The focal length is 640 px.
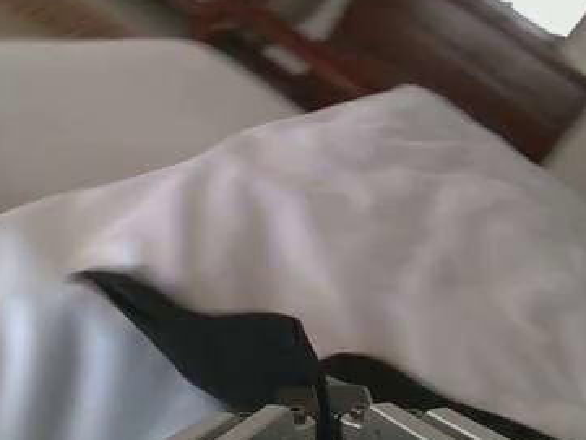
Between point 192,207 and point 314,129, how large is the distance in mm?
446

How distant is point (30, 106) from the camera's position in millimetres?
806

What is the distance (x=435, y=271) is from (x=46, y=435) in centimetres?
40.0

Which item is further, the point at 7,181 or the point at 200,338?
the point at 7,181

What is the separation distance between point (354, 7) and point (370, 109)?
204.8 cm

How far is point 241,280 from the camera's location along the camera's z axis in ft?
1.26

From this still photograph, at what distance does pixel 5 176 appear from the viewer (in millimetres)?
652

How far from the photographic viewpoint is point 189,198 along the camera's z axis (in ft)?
1.42

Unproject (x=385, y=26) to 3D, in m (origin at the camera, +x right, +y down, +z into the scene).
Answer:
(0.417, -0.869, 2.938)

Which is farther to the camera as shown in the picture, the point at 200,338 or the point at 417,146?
the point at 417,146

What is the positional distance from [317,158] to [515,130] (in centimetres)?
240.7

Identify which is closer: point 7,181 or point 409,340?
point 409,340

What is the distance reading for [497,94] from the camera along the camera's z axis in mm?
2866

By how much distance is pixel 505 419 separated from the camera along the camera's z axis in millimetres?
398

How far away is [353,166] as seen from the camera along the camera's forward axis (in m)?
0.72

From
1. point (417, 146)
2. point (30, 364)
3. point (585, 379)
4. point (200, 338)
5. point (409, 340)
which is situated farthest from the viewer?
point (417, 146)

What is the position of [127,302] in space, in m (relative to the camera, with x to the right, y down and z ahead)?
(-0.075, 0.038, 0.288)

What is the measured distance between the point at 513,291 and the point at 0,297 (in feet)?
1.69

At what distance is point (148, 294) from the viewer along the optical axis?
11.76 inches

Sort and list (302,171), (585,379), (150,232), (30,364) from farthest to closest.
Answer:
1. (302,171)
2. (585,379)
3. (150,232)
4. (30,364)

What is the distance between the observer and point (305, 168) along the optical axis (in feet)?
2.10

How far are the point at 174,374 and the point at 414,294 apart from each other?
252 millimetres

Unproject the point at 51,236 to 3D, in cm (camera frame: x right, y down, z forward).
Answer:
(-13.2, 0.9, 34.8)
